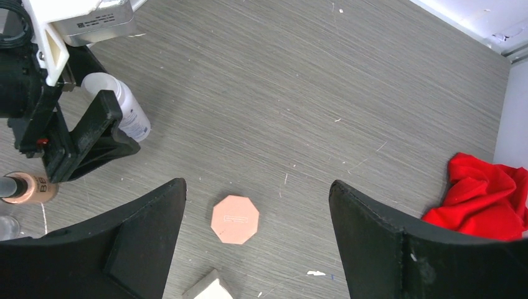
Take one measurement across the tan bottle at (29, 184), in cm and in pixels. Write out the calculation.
True span ≈ 3.2 cm
Edges: (29, 174), (29, 202)
Span in the image = 202 − 174 = 28 px
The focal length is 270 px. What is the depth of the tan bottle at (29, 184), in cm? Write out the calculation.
Distance = focal length × true span ÷ span in the image = 270 × 3.2 ÷ 28 = 30.9 cm
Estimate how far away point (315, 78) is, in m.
0.460
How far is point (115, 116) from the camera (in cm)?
17.8
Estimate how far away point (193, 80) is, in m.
0.410
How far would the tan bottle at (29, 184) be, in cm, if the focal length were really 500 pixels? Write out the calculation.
Distance = focal length × true span ÷ span in the image = 500 × 3.2 ÷ 28 = 57.1 cm
